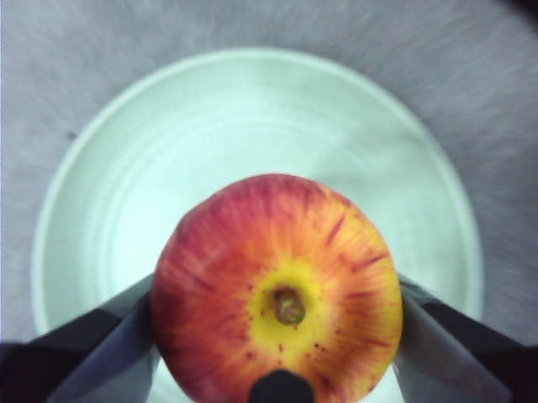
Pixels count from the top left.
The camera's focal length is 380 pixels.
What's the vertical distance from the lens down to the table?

19.7 cm

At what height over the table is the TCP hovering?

6.3 cm

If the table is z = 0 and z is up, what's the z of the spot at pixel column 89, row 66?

0.0 cm

